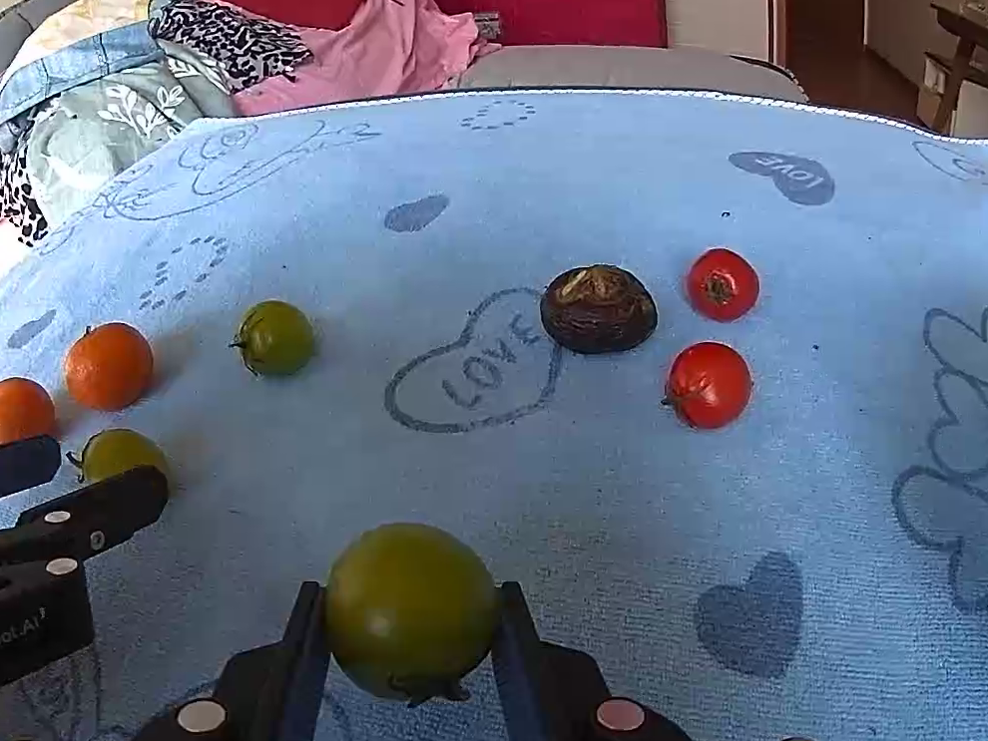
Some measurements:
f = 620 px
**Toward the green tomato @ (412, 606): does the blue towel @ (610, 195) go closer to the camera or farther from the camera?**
Closer

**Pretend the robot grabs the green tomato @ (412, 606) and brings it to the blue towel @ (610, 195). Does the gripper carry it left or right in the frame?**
Right

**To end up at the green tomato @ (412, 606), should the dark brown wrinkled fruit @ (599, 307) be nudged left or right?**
Left

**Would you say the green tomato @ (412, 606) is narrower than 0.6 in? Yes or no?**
No

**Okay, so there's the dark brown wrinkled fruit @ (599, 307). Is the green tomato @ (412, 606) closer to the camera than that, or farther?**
Closer

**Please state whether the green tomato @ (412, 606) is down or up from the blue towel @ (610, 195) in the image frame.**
Down

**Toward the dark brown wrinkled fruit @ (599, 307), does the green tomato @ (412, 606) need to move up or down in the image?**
Up

